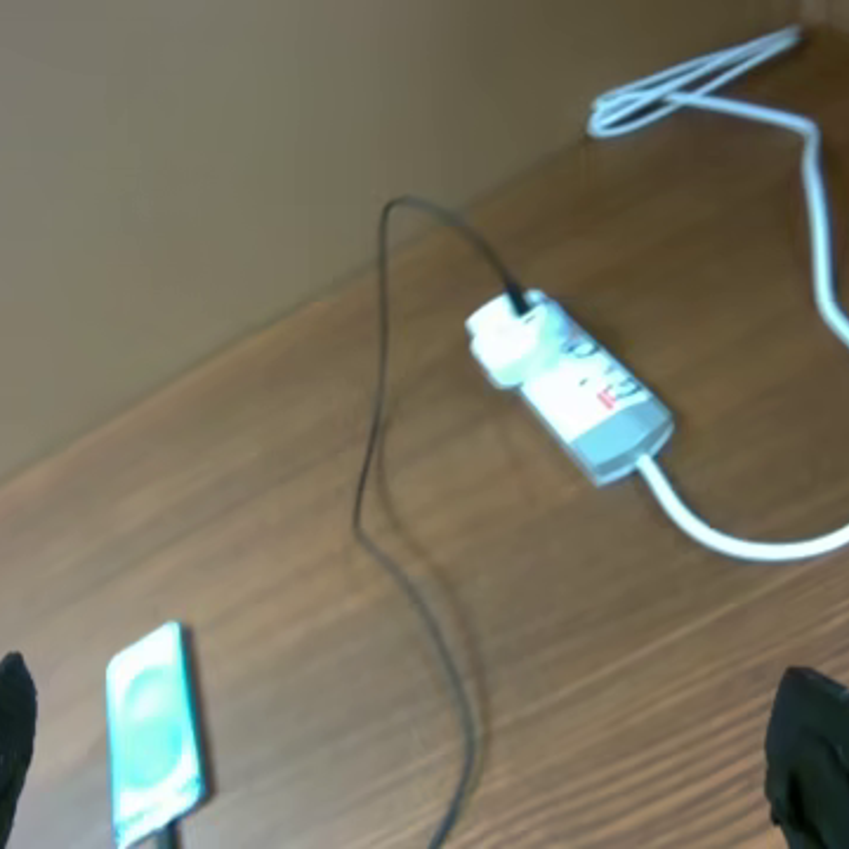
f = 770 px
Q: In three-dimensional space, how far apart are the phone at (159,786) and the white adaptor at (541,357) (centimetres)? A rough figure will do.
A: approximately 39 cm
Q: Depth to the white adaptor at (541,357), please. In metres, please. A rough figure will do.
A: approximately 0.56 m
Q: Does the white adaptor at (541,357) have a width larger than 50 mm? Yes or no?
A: yes
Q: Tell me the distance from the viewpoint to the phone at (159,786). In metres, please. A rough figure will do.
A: approximately 0.50 m
